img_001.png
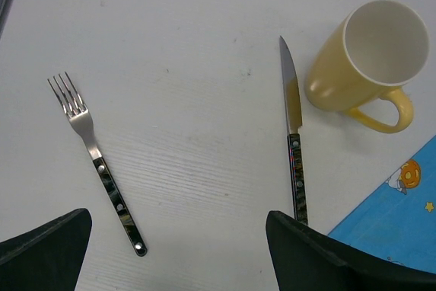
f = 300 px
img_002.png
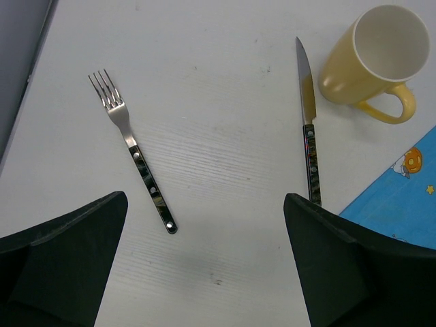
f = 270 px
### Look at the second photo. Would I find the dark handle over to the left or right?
left

